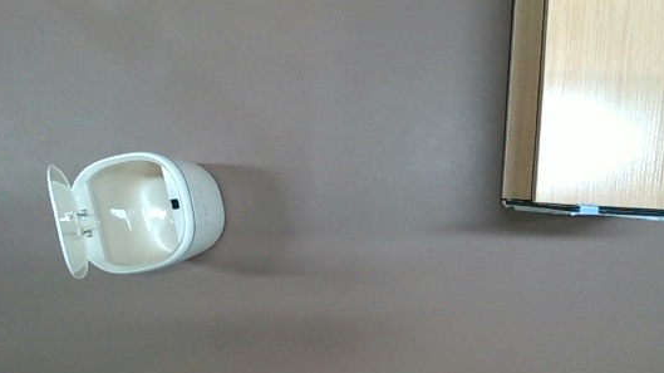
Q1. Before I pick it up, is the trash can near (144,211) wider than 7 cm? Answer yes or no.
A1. yes

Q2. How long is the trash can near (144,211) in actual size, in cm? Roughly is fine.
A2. 19 cm

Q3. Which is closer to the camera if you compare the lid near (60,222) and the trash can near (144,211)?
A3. the lid

